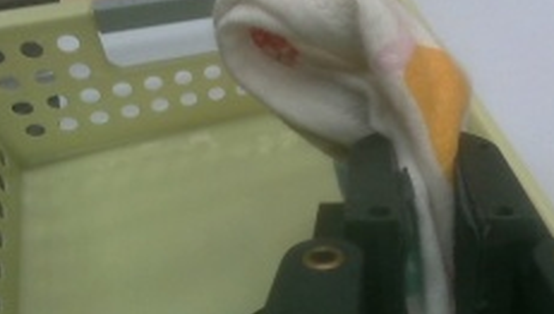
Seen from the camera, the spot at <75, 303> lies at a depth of 9.9 inches.
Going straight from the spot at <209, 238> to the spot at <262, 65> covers 6.3 inches.
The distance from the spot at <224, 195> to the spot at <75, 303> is 3.2 inches.
